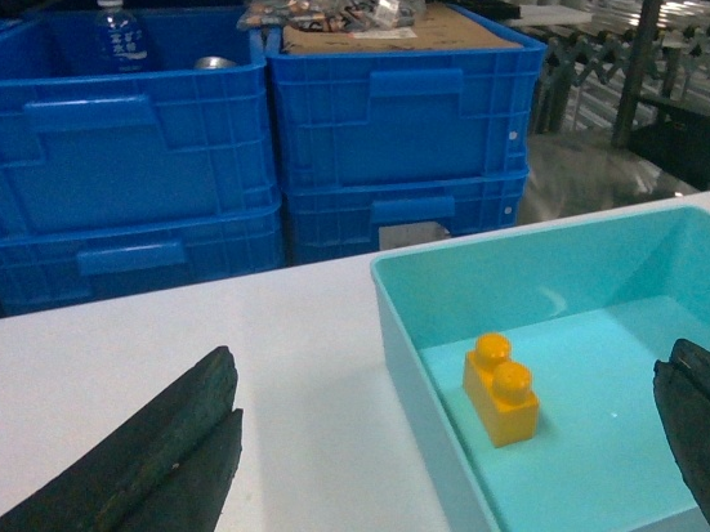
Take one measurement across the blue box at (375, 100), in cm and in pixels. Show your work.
Real size ≈ 30.6 cm
Edges: (275, 108), (533, 88)
Size in the image = √((533 - 275)² + (108 - 88)²) = 259 px
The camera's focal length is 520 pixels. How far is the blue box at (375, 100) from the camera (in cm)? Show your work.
Distance = focal length · real size / size in the image = 520 · 30.6 / 259 = 61.4 cm
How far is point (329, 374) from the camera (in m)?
0.430
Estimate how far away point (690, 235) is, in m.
0.484
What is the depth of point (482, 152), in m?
0.653
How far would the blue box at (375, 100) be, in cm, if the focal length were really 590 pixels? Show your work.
Distance = focal length · real size / size in the image = 590 · 30.6 / 259 = 69.7 cm
